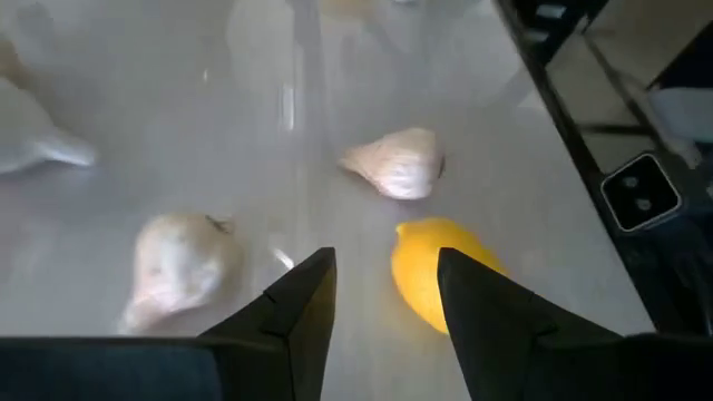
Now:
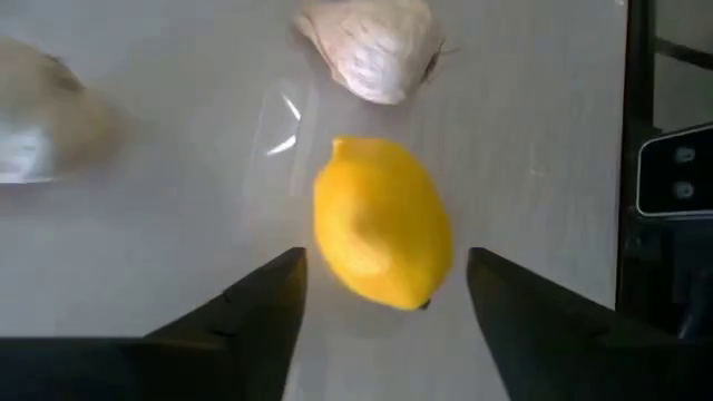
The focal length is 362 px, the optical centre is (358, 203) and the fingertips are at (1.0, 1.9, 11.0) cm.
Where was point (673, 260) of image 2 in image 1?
[668, 260]
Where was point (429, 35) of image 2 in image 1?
[437, 146]
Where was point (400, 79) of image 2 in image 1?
[428, 177]
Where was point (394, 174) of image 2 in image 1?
[454, 236]
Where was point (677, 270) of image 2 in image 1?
[676, 266]
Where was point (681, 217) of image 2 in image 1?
[654, 224]
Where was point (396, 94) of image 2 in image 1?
[427, 188]
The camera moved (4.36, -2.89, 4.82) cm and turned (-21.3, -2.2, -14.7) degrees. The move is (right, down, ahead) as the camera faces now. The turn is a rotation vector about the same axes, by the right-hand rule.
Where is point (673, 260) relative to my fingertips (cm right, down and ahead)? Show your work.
In image 1: (668, 260)
Lens distortion: small
Without the rotation = (668, 260) rotated by (21.3, 2.2, 14.7) degrees = (675, 205)
Shift in y = 205 − 260 = -55 px
Pixels from centre = 205 − 203 = 2 px
Depth = (focal length × move down − pixels from centre × move ahead) ÷ shift = (362 × (-2.89) − 2 × 4.82) ÷ (-55) = (-1046.18 − 9.64) ÷ (-55) = -1055.82 ÷ (-55) = 19.2 cm
Right of the camera ≈ 16.9 cm
Down from the camera ≈ 3.1 cm
Offset = (right, down, depth) − fingertips = (16.9, 3.1, 19.2) − (1.0, 1.9, 11.0) = (15.9, 1.2, 8.2) cm
Would closing now pinch that exact spot? no
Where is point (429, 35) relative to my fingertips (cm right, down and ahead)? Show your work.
In image 1: (437, 146)
Lens distortion: small
Without the rotation = (437, 146) rotated by (21.3, 2.2, 14.7) degrees = (496, 21)
Shift in x = 496 − 429 = 67 px
Pixels from centre = 496 − 358 = 138 px
Depth = (focal length × move right − pixels from centre × move ahead) ÷ shift = (362 × 4.36 − 138 × 4.82) ÷ 67 = (1578.32 − 665.16) ÷ 67 = 913.16 ÷ 67 = 13.6 cm
Right of the camera = (x − centre x) × depth ÷ focal length = (429 − 358) × 13.6 ÷ 362 = 2.7 cm
Down from the camera = (y − centre y) × depth ÷ focal length = (35 − 203) × 13.6 ÷ 362 = -6.3 cm
Offset = (right, down, depth) − fingertips = (2.7, -6.3, 13.6) − (1.0, 1.9, 11.0) = (1.7, -8.2, 2.6) cm
Would closing now pinch that exact spot? no
